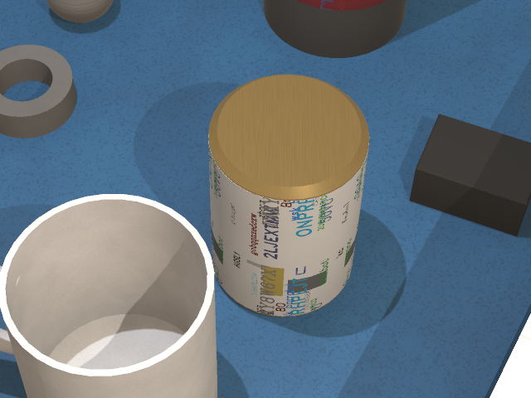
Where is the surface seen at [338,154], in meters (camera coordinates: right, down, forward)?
(0.033, -0.020, 0.554)

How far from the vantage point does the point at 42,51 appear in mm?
709

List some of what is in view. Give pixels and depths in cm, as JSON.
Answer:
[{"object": "box", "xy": [474, 175], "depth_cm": 64.8}]

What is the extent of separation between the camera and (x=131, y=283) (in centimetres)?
60.2

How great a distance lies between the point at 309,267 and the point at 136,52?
21.2 cm

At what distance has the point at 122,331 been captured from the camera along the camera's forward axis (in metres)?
0.619

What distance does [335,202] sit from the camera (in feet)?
1.826

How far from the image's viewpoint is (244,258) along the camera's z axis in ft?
1.943

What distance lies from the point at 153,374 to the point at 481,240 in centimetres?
23.1

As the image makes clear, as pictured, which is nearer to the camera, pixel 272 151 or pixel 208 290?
pixel 208 290

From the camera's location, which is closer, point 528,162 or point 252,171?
point 252,171

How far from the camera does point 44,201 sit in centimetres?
67.1

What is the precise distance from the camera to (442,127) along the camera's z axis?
667mm

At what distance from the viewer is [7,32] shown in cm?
74.4

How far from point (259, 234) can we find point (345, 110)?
7.0cm

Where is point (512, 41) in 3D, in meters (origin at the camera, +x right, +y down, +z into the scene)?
(0.150, -0.095, 0.747)

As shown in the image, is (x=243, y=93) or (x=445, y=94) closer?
(x=243, y=93)

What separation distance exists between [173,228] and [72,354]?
106 millimetres
